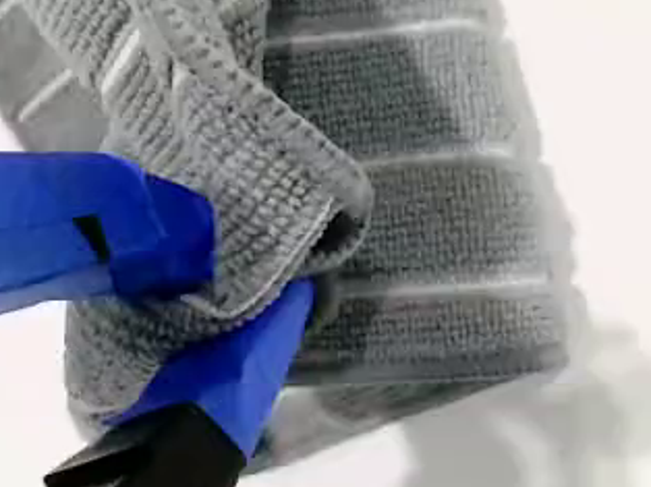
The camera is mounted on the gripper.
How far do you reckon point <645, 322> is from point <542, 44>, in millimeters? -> 57mm
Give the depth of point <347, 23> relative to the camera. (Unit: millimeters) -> 168mm
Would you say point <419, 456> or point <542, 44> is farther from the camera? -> Point <419, 456>
